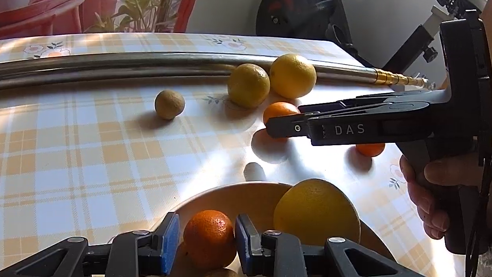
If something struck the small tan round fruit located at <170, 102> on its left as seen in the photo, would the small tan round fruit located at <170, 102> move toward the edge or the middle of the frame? the middle
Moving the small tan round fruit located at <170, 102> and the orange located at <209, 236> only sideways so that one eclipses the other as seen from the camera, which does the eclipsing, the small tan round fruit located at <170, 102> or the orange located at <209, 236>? the orange
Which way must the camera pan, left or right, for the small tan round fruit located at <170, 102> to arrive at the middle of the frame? left
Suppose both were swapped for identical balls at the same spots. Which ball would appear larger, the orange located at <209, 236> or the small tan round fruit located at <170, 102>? the orange
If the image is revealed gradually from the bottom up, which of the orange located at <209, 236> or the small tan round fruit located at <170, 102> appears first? the orange
